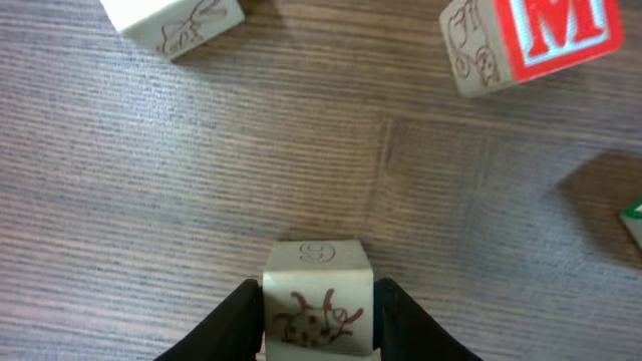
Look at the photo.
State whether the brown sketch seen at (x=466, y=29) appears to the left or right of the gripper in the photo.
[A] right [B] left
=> A
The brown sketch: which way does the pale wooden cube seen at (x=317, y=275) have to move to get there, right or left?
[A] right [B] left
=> A
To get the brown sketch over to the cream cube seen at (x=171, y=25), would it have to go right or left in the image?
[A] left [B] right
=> A
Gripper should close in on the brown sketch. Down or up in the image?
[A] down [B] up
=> B
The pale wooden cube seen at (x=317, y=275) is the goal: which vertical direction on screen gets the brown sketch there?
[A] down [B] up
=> A
